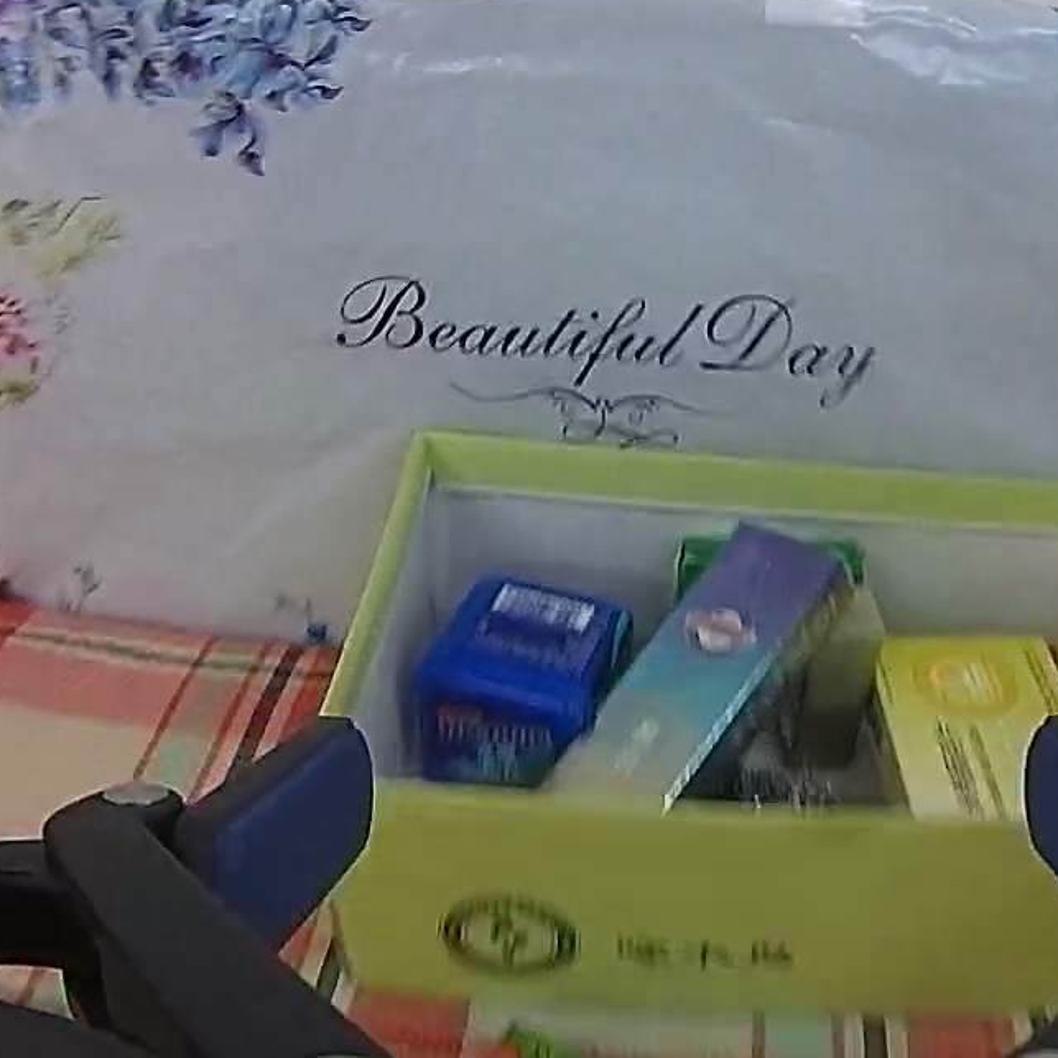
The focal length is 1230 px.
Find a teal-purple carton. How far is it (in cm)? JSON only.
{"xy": [714, 672], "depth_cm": 34.8}
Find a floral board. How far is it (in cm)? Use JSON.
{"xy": [632, 277], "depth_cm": 37.8}
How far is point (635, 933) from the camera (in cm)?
29.1
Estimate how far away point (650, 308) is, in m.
0.38
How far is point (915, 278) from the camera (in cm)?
38.1
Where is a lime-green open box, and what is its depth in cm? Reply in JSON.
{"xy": [714, 943], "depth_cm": 29.3}
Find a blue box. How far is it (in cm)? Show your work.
Position in the image: (517, 672)
Edges: (419, 664), (595, 711)
Apparent span = √((595 − 419)² + (711 − 664)²) = 182 px
True span ≈ 5.5 cm
Distance from the camera = focal length × true span / apparent span = 1230 × 5.5 / 182 = 37.2 cm
